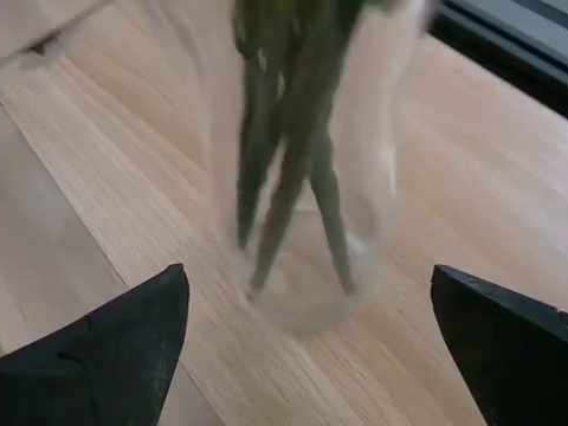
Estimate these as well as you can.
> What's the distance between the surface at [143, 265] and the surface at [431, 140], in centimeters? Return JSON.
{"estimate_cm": 17.9}
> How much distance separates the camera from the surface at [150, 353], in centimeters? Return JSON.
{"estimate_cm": 7.9}
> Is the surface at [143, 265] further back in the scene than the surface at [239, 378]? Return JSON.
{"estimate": true}
